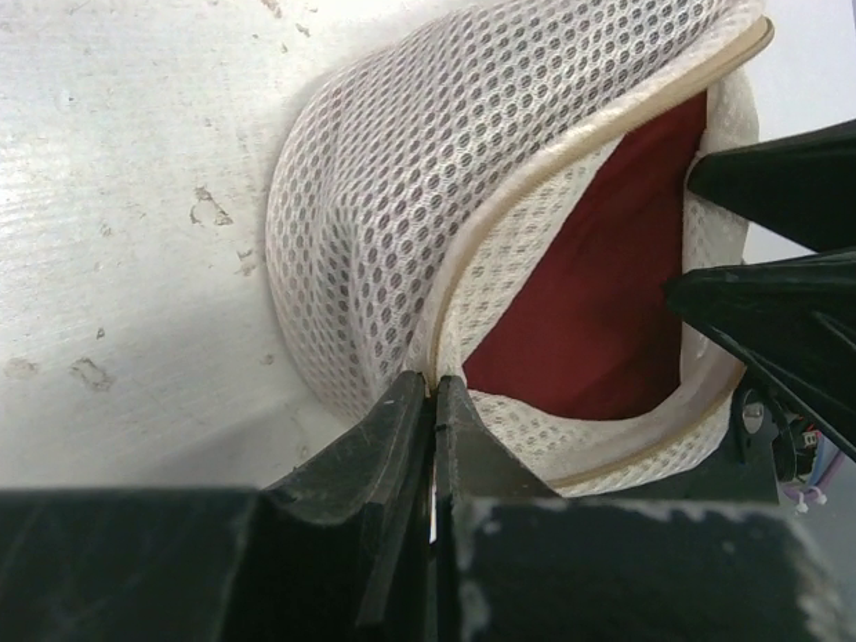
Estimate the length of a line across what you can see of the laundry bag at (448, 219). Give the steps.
Actual size ≈ 17.2 cm
Edge pixels: (269, 204), (742, 245)
Apparent size = √((742 − 269)² + (245 − 204)²) = 475 px
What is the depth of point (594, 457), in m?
0.189
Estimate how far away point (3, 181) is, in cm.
15.6
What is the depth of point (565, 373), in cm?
20.8
